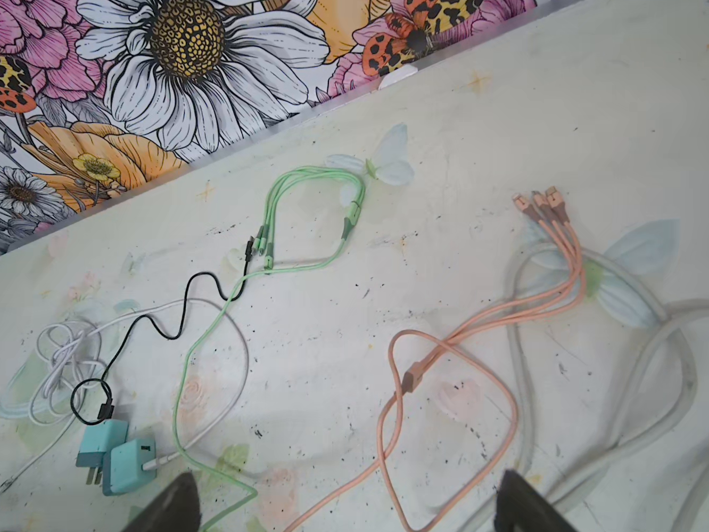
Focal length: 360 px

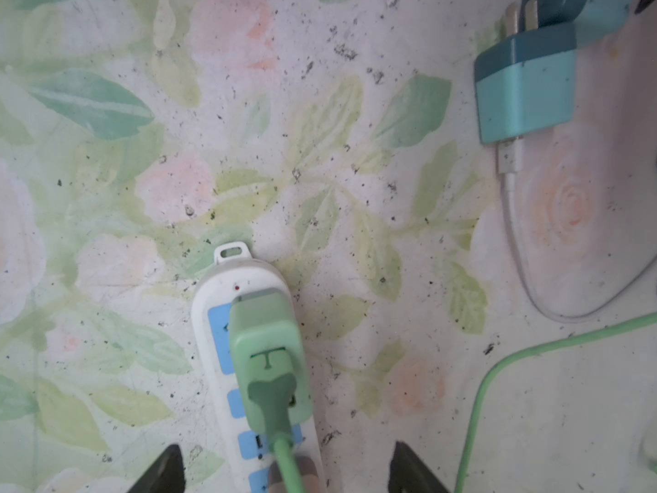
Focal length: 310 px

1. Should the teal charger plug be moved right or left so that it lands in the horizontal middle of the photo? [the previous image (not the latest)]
right
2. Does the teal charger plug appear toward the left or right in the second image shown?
right
